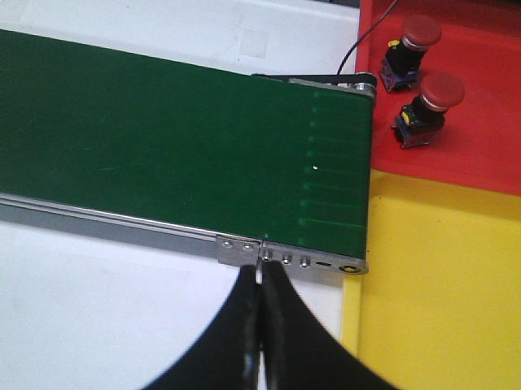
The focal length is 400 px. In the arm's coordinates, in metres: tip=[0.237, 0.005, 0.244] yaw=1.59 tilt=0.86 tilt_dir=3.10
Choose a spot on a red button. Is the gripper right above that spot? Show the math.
Red button: pixel (422, 30)
Going straight down, the gripper lands at: (247, 365)
Gap right in the image ~ 0.165 m
Gap up in the image ~ 0.286 m
Image right, in the arm's axes = (cos(yaw), sin(yaw)) = (cos(1.59), sin(1.59)) = (-0.019, 1.000)
Image up, in the arm's axes = (-sin(yaw), cos(yaw)) = (-1.000, -0.019)
Move = gap right * image right + gap up * image up = 0.165 * (-0.019, 1.000) + 0.286 * (-1.000, -0.019) = (-0.289, 0.160) m
Goal = tip + move = (0.237, 0.005) + (-0.289, 0.160) = (-0.052, 0.165) m
Length of the move = sqrt((-0.289)**2 + 0.160**2) = 0.330 m
Lined up (within 0.02 m)? 0.330 >= 0.02, so no
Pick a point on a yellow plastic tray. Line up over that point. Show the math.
Yellow plastic tray: pixel (433, 322)
Going straight down, the gripper lands at: (247, 365)
Gap right in the image ~ 0.157 m
Gap up in the image ~ 0.032 m
Image right, in the arm's axes = (cos(yaw), sin(yaw)) = (cos(1.59), sin(1.59)) = (-0.019, 1.000)
Image up, in the arm's axes = (-sin(yaw), cos(yaw)) = (-1.000, -0.019)
Move = gap right * image right + gap up * image up = 0.157 * (-0.019, 1.000) + 0.032 * (-1.000, -0.019) = (-0.035, 0.156) m
Goal = tip + move = (0.237, 0.005) + (-0.035, 0.156) = (0.202, 0.161) m
Length of the move = sqrt((-0.035)**2 + 0.156**2) = 0.160 m
Lined up to begin with (within 0.02 m)? 0.160 >= 0.02, so no
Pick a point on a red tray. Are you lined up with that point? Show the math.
Red tray: pixel (476, 150)
Going straight down, the gripper lands at: (247, 365)
Gap right in the image ~ 0.237 m
Gap up in the image ~ 0.202 m
Image right, in the arm's axes = (cos(yaw), sin(yaw)) = (cos(1.59), sin(1.59)) = (-0.019, 1.000)
Image up, in the arm's axes = (-sin(yaw), cos(yaw)) = (-1.000, -0.019)
Move = gap right * image right + gap up * image up = 0.237 * (-0.019, 1.000) + 0.202 * (-1.000, -0.019) = (-0.207, 0.233) m
Goal = tip + move = (0.237, 0.005) + (-0.207, 0.233) = (0.030, 0.238) m
Length of the move = sqrt((-0.207)**2 + 0.233**2) = 0.312 m
Lined up (within 0.02 m)? 0.312 >= 0.02, so no
